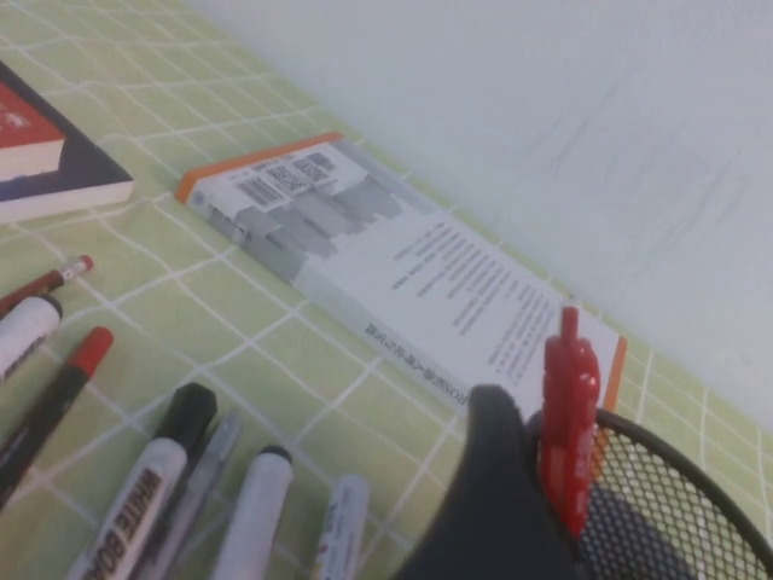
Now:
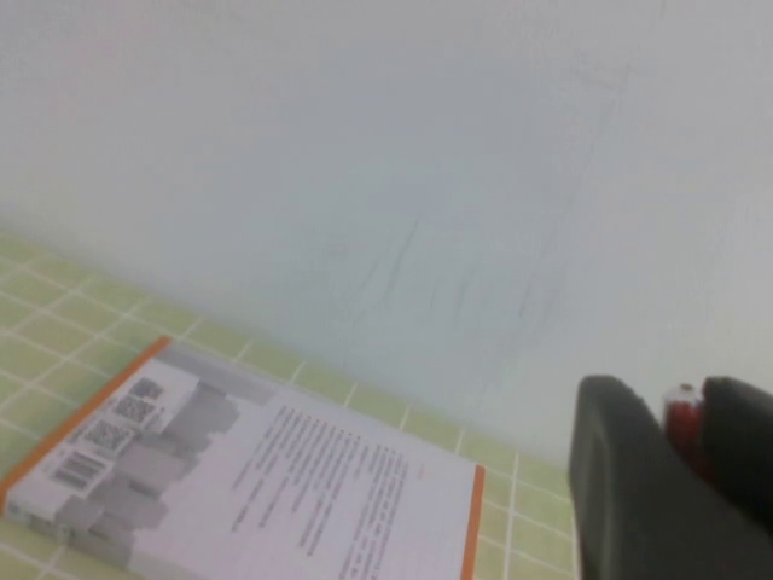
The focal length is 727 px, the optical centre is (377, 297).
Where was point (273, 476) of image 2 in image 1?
[431, 266]
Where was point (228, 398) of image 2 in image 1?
[393, 196]
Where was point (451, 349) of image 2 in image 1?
[613, 228]
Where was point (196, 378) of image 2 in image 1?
[365, 172]
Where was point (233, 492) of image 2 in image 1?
[395, 262]
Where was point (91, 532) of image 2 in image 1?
[267, 238]
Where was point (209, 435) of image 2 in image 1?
[375, 215]
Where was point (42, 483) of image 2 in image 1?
[228, 187]
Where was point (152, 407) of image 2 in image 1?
[326, 176]
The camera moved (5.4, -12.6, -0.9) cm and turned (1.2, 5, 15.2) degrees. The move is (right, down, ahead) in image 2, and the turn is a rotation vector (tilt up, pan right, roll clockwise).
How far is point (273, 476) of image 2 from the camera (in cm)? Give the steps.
In image 1: (431, 266)
Lens distortion: small
With the camera's turn undone = (431, 266) rotated by (-1.2, -5, -15.2) degrees = (360, 276)
Parallax in y = 276 − 476 = -200 px
Pixels from centre = 276 − 297 = -21 px
Depth = (focal length × move down − pixels from centre × move ahead) / parallax = (727 × (-12.6) − (-21) × (-0.9)) / (-200) = (-9160.2 − 18.9) / (-200) = -9179.1 / (-200) = 45.9 cm
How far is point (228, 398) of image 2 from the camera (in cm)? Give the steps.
In image 1: (393, 196)
Lens distortion: small
With the camera's turn undone = (393, 196) rotated by (-1.2, -5, -15.2) degrees = (305, 219)
Parallax in y = 219 − 398 = -179 px
Pixels from centre = 219 − 297 = -78 px
Depth = (focal length × move down − pixels from centre × move ahead) / parallax = (727 × (-12.6) − (-78) × (-0.9)) / (-179) = (-9160.2 − 70.2) / (-179) = -9230.4 / (-179) = 51.6 cm
